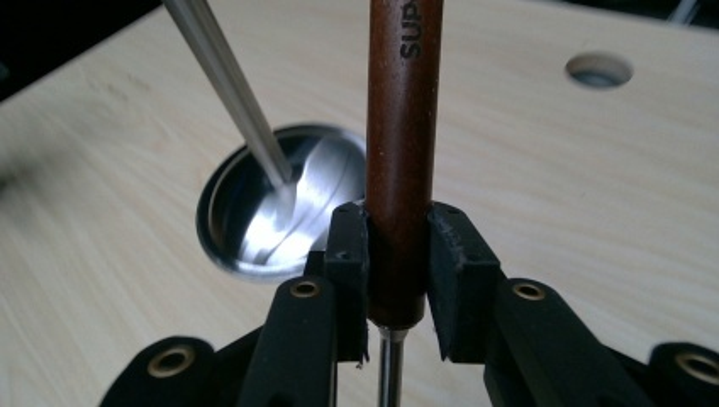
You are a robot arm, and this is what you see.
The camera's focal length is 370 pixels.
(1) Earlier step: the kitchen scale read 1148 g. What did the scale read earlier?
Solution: The scale read 1148 g.
(2) i need the depth for the spot at (19, 241)
In millimetres, please.
Solution: 310 millimetres.
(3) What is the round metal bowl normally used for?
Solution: It is normally used for holding food or other contents.
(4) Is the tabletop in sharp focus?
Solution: No, the tabletop looks blurry.
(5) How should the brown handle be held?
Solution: Firmly, so it doesn't slip or twist.
(6) Check the photo: how much farther is the spot at (351, 94) than the spot at (429, 351) (millimetres)?
Solution: 138 millimetres.
